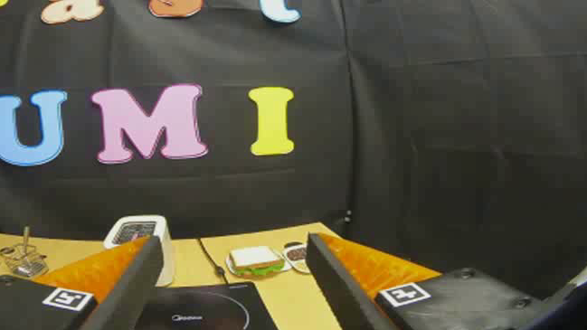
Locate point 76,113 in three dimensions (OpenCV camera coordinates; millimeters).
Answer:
(-726, -191, 695)

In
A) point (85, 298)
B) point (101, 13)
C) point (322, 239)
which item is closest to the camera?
point (85, 298)

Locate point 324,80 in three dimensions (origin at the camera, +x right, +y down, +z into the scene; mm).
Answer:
(133, -372, 1032)

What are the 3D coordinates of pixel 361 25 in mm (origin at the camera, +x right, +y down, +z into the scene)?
(323, -639, 977)

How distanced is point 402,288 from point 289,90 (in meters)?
0.964

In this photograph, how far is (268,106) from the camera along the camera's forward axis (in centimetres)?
94.8

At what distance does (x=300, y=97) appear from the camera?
998 millimetres

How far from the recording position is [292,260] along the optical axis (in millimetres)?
664

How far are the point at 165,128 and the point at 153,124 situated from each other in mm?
44

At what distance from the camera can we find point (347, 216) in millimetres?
1198

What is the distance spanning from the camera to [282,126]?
3.226 ft

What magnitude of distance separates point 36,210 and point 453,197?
1503mm

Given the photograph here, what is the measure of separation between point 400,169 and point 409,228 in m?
0.265

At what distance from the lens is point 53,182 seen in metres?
0.666

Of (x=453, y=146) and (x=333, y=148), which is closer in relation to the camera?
(x=453, y=146)

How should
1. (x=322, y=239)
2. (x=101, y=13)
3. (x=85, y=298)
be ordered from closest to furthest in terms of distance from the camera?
(x=85, y=298)
(x=322, y=239)
(x=101, y=13)

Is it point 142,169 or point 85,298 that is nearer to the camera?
point 85,298

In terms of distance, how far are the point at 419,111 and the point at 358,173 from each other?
0.383m

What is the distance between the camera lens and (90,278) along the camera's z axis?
0.251 feet

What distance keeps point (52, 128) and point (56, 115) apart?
0.058 m

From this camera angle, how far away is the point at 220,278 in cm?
58.6

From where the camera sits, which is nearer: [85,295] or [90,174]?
[85,295]

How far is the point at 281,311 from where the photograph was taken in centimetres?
46.3
